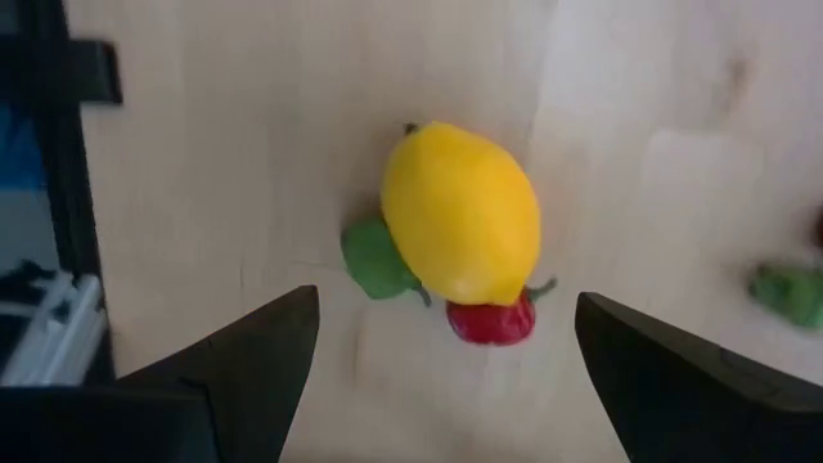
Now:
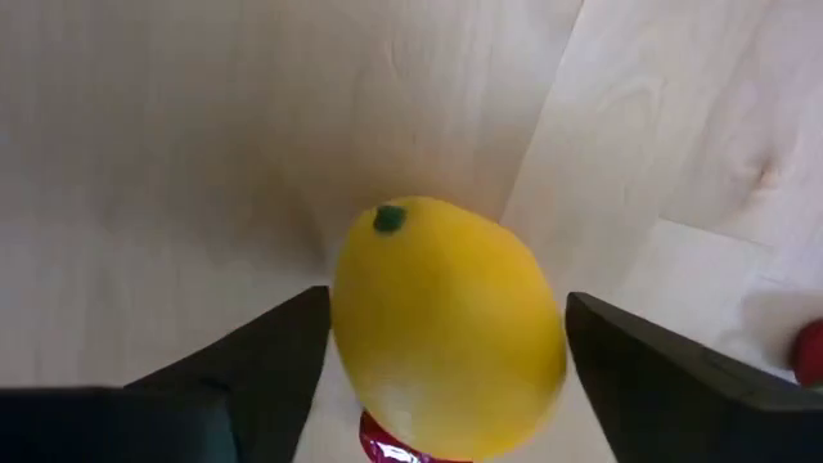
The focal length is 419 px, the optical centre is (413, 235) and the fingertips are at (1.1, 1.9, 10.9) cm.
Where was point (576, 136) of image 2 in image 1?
[577, 64]
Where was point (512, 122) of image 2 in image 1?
[528, 58]
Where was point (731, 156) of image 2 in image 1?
[707, 65]
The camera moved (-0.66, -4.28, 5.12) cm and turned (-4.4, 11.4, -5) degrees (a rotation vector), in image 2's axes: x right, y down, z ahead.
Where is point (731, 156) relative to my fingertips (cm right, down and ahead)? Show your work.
Match in image 1: (707, 65)
Lens distortion: small
Corrected for the turn = (707, 65) rotated by (4.4, -11.4, 5) degrees = (616, 69)
Disparity in x = 616 - 731 = -115 px
Pixels from centre = 616 - 413 = 203 px
Depth = (focal length * move right - pixels from centre * move ahead) / disparity = (419 * (-0.66) - 203 * 5.12) / (-115) = (-276.54 - 1039.36) / (-115) = -1315.9 / (-115) = 11.4 cm
Right of the camera = (x - centre x) * depth / focal length = (731 - 413) * 11.4 / 419 = 8.7 cm
Down from the camera = (y - centre y) * depth / focal length = (156 - 235) * 11.4 / 419 = -2.1 cm
Offset = (right, down, depth) - fingertips = (8.7, -2.1, 11.4) - (1.1, 1.9, 10.9) = (7.6, -4.0, 0.5) cm
Is that point where the fingertips would close? no
